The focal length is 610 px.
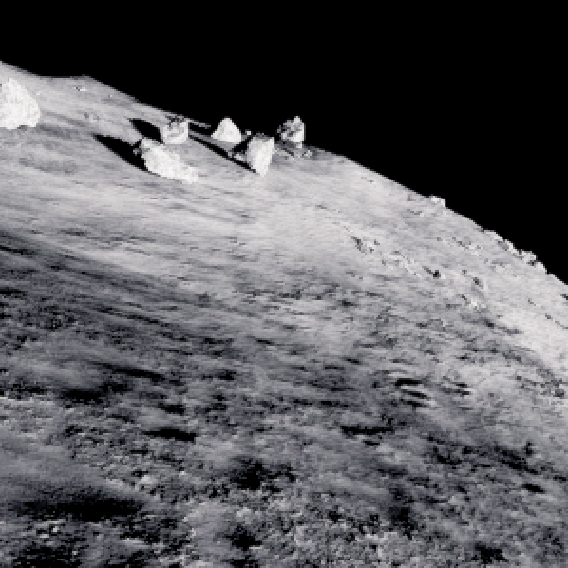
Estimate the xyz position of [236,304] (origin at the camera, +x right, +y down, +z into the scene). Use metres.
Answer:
(-1.50, 0.69, 18.34)

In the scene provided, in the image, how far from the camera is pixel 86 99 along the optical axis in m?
41.4

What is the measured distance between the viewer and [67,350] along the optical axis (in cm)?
814

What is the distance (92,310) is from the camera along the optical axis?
11170 mm

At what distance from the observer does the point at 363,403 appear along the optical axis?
1321 cm

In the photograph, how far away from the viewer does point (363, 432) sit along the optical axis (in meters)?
10.9

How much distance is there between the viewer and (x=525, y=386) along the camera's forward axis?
2322 cm

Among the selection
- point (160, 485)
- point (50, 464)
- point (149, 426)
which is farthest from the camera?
point (149, 426)

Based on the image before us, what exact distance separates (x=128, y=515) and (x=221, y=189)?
31.8m

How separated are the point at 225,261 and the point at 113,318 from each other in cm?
1203

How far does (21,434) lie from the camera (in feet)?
16.8

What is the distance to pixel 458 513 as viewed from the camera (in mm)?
8673

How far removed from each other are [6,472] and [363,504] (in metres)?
4.48

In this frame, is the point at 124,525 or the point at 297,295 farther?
the point at 297,295

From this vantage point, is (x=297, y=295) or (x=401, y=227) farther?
(x=401, y=227)

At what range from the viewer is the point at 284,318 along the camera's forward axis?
62.5ft

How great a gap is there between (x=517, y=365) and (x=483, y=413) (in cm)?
993

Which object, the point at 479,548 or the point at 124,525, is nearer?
the point at 124,525

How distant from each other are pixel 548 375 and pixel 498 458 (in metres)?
16.2

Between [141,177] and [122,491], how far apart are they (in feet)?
88.7

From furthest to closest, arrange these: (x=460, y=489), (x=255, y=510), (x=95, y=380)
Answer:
(x=460, y=489)
(x=95, y=380)
(x=255, y=510)

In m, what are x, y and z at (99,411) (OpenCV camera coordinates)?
(-2.08, 1.44, 6.49)

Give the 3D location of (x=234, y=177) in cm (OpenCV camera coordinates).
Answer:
(-334, -646, 3929)
